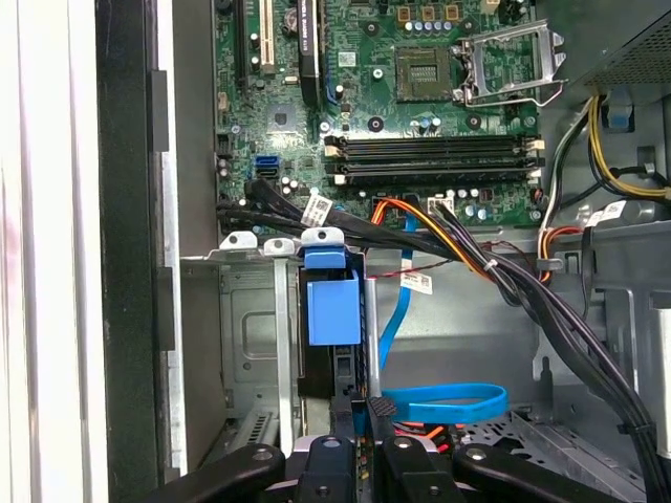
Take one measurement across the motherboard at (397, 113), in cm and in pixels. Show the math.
Physical size: about 24.7 cm
Endpoints: (216, 113), (537, 113)
Size in pixels = 537 - 216 = 321 px
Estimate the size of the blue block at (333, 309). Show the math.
Physical size: about 2.6 cm
Endpoints: (332, 281), (335, 345)
Size in pixels = sqrt((335 - 332)^2 + (345 - 281)^2) = 64 px
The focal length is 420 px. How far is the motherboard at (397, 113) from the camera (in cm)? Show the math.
Distance from the camera = focal length * physical size / size in pixels = 420 * 24.7 / 321 = 32.3 cm
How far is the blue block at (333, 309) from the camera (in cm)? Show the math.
Distance from the camera = focal length * physical size / size in pixels = 420 * 2.6 / 64 = 17.1 cm
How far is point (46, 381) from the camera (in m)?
0.32
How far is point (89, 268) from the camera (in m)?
0.33
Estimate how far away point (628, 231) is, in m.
0.22
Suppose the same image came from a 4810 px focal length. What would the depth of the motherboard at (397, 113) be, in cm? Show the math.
Distance from the camera = focal length * physical size / size in pixels = 4810 * 24.7 / 321 = 370.1 cm
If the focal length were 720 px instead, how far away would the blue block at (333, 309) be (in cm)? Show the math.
Distance from the camera = focal length * physical size / size in pixels = 720 * 2.6 / 64 = 29.2 cm
